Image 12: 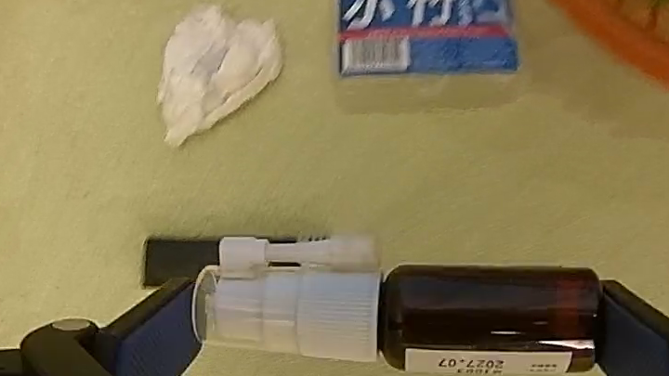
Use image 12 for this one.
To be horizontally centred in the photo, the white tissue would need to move right.
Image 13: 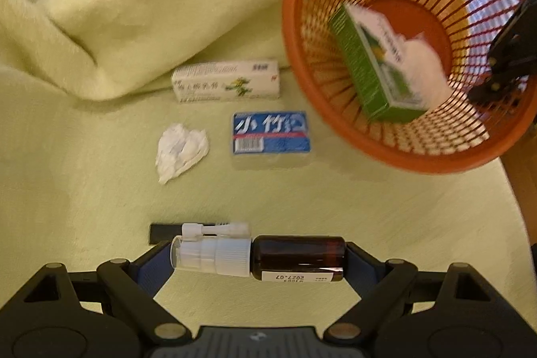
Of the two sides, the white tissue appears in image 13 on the left.
